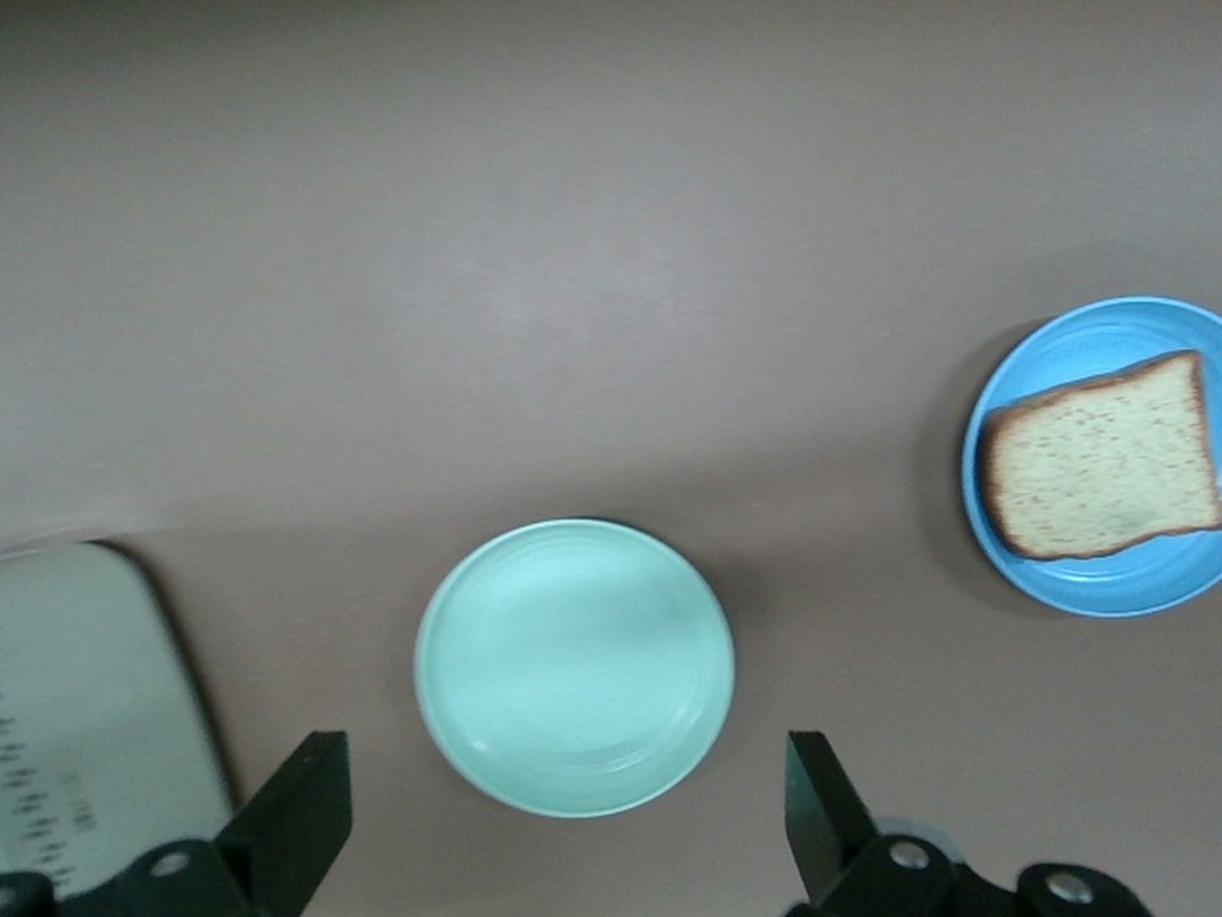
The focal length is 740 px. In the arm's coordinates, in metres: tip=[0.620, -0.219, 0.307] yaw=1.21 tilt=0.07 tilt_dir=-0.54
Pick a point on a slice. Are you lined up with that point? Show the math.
Slice: at (1096, 467)
Going straight down, the gripper lands at: (607, 487)
Gap right in the image ≈ 0.301 m
Gap up in the image ≈ 0.011 m
Image right, in the arm's axes = (cos(yaw), sin(yaw)) = (cos(1.21), sin(1.21)) = (0.353, 0.936)
Image up, in the arm's axes = (-sin(yaw), cos(yaw)) = (-0.936, 0.353)
Move = gap right × image right + gap up × image up = 0.301 × (0.353, 0.936) + 0.011 × (-0.936, 0.353) = (0.096, 0.286) m
Target = tip + move = (0.620, -0.219) + (0.096, 0.286) = (0.716, 0.067) m
Distance to move = √(0.096² + 0.286²) = 0.302 m
Lined up (within 0.02 m)? 0.302 ≥ 0.02, so no
